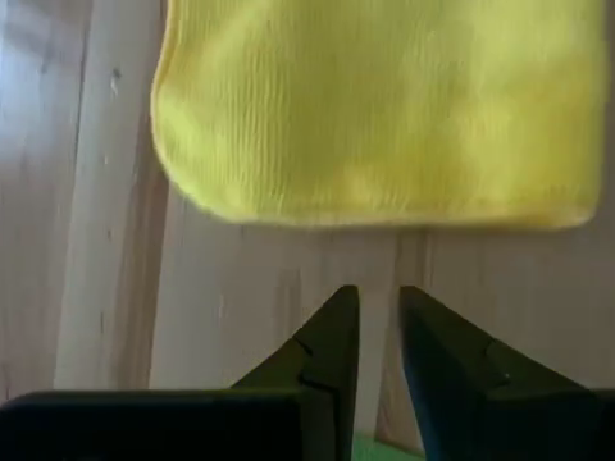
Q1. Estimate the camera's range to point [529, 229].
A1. Approximately 12.2 centimeters

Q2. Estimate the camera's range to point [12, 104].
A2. Approximately 18.4 centimeters

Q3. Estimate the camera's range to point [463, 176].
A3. Approximately 11.8 centimeters

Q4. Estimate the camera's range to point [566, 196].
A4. Approximately 11.1 centimeters

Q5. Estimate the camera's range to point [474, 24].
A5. Approximately 12.0 centimeters

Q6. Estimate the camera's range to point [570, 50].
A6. Approximately 11.2 centimeters

